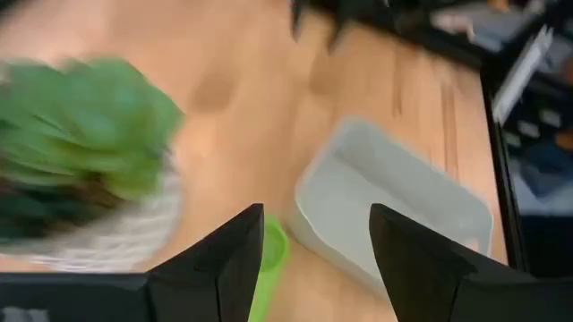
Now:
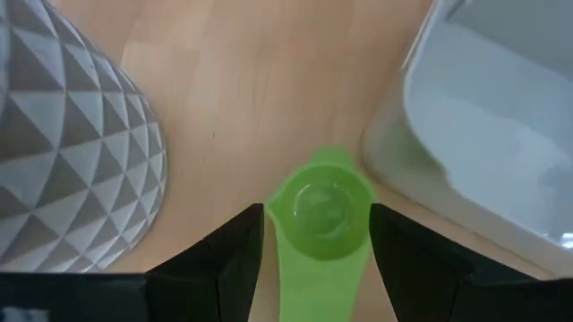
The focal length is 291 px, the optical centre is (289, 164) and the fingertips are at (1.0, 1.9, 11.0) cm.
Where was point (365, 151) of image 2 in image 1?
[286, 217]
